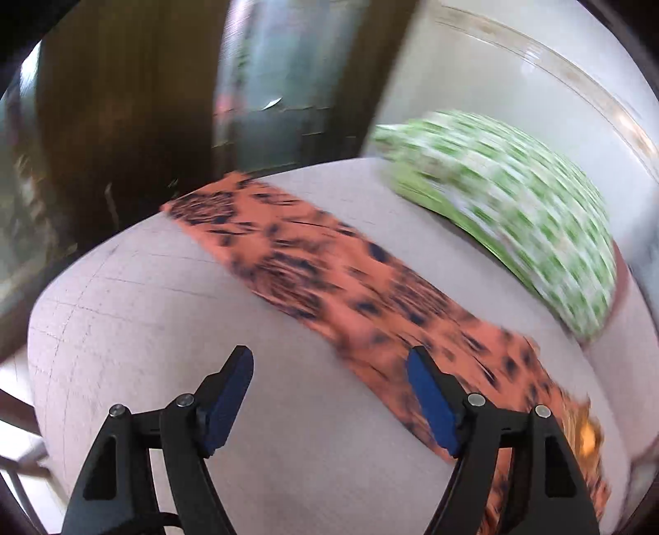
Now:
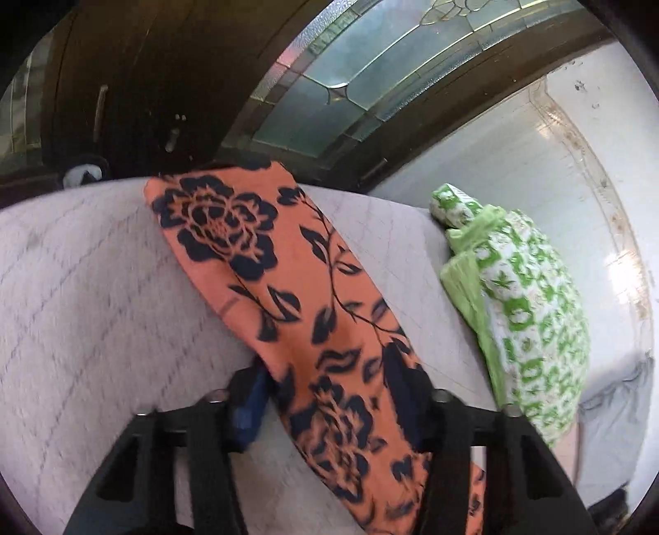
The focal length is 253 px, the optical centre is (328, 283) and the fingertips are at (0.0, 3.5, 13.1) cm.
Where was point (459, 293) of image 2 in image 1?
[414, 193]
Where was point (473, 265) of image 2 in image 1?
[405, 165]
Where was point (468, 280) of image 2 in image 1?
[411, 179]
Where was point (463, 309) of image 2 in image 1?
[427, 204]
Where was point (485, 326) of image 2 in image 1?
[454, 209]
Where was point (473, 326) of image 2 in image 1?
[443, 214]
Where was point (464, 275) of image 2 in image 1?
[406, 177]
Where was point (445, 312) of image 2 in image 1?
[412, 214]
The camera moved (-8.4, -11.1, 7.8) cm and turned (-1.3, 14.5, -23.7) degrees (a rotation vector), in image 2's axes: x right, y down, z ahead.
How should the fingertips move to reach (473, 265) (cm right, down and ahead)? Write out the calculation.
In image 1: (405, 165)
Lens distortion: significant, but it mostly cancels in the depth
Corrected for the turn = (405, 165) rotated by (1.3, -14.5, 23.7) degrees = (380, 192)
Shift in x = 380 - 473 = -93 px
Pixels from centre = 380 - 328 = 52 px
Depth = (focal length * move right - pixels from centre * move ahead) / shift = (253 * (-8.4) - 52 * 7.8) / (-93) = (-2125.2 - 405.6) / (-93) = -2530.8 / (-93) = 27.2 cm
Right of the camera: about 17.7 cm
Down from the camera: about -2.1 cm
Offset = (right, down, depth) - fingertips = (17.7, -2.1, 27.2) - (0.0, 3.5, 13.1) = (17.7, -5.6, 14.1) cm
Between the fingers? no
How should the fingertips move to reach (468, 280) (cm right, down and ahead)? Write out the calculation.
In image 1: (411, 179)
Lens distortion: significant, but it mostly cancels in the depth
Corrected for the turn = (411, 179) rotated by (1.3, -14.5, 23.7) degrees = (380, 207)
Shift in x = 380 - 468 = -88 px
Pixels from centre = 380 - 328 = 52 px
Depth = (focal length * move right - pixels from centre * move ahead) / shift = (253 * (-8.4) - 52 * 7.8) / (-88) = (-2125.2 - 405.6) / (-88) = -2530.8 / (-88) = 28.8 cm
Right of the camera: about 18.0 cm
Down from the camera: about -0.3 cm
Offset = (right, down, depth) - fingertips = (18.0, -0.3, 28.8) - (0.0, 3.5, 13.1) = (18.0, -3.8, 15.7) cm
Between the fingers? no
